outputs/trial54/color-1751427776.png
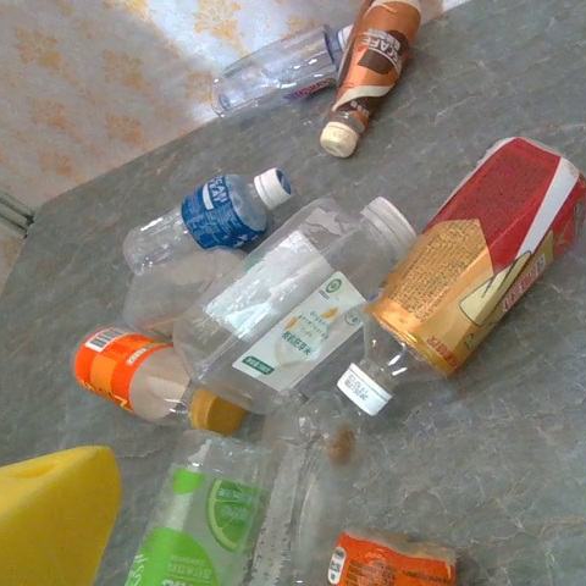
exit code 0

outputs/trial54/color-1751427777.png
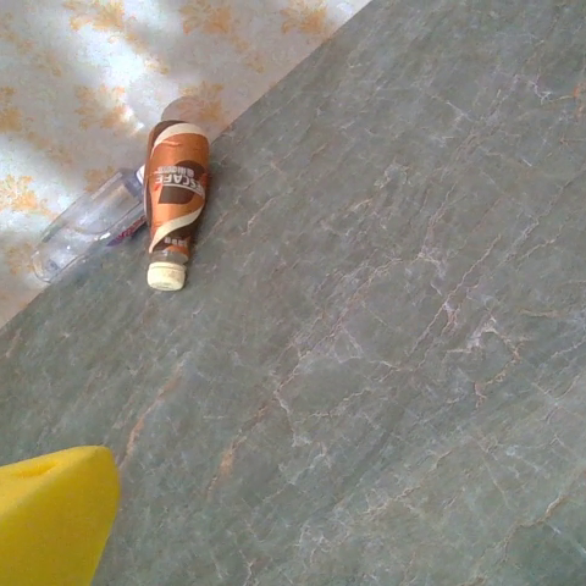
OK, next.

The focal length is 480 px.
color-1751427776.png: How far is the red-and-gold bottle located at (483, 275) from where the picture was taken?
0.258 m
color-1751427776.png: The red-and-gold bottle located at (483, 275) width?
0.065 m
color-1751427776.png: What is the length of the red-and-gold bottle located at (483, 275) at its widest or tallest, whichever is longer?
0.181 m
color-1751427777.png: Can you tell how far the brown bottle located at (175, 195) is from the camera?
0.444 m
